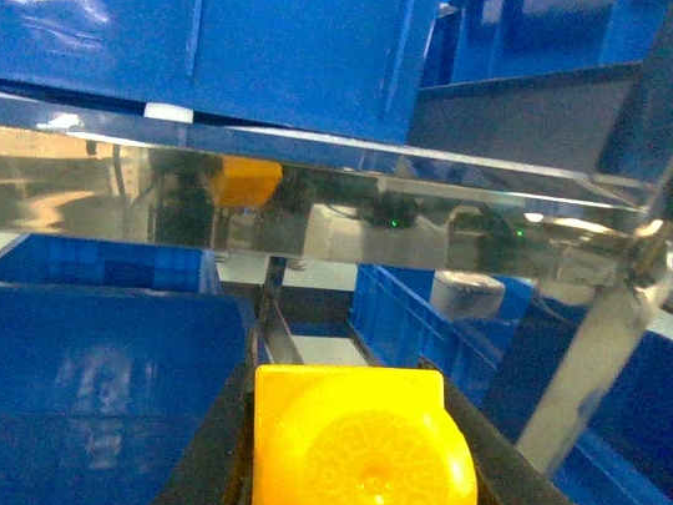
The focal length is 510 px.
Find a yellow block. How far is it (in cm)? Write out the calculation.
Location: (362, 464)
Endpoints: (254, 461), (472, 461)
Size in pixels = 472 − 254 = 218 px
Actual size ≈ 2.9 cm
Depth = focal length × actual size / size in pixels = 510 × 2.9 / 218 = 6.8 cm
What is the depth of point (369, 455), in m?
0.065
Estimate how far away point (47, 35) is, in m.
0.230
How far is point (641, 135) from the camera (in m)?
0.232
